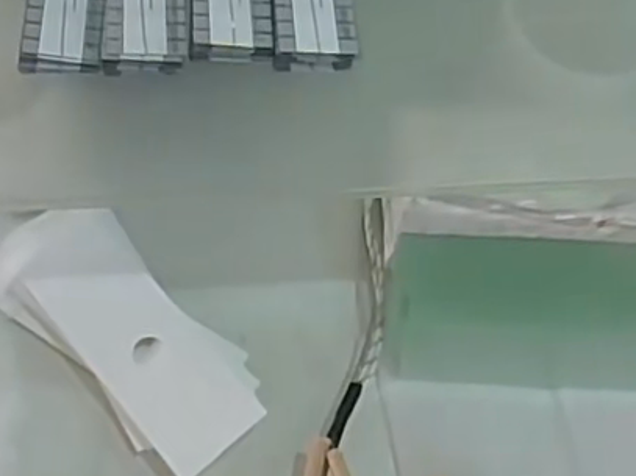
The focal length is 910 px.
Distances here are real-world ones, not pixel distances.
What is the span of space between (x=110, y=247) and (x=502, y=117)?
217 mm

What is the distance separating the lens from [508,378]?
0.482 metres

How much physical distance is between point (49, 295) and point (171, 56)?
0.468 ft

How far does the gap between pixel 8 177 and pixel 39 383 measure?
0.364 ft

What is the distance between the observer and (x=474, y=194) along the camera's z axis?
0.458 metres

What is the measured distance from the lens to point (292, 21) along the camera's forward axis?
0.447 meters

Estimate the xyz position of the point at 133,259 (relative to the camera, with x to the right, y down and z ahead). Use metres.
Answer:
(-0.100, 0.012, 0.484)

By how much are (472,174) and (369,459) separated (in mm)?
150

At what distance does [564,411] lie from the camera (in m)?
0.478

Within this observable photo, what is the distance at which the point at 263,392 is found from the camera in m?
0.472

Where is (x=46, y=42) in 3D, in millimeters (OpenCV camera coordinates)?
(-133, -96, 431)

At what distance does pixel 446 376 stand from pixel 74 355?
192mm

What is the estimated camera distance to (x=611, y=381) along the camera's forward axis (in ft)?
1.572

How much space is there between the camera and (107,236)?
49.0 cm

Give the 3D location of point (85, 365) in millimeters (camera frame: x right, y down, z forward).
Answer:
(-120, 66, 462)

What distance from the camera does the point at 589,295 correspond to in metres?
0.482

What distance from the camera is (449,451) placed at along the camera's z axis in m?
0.468

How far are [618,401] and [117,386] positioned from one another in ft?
0.830
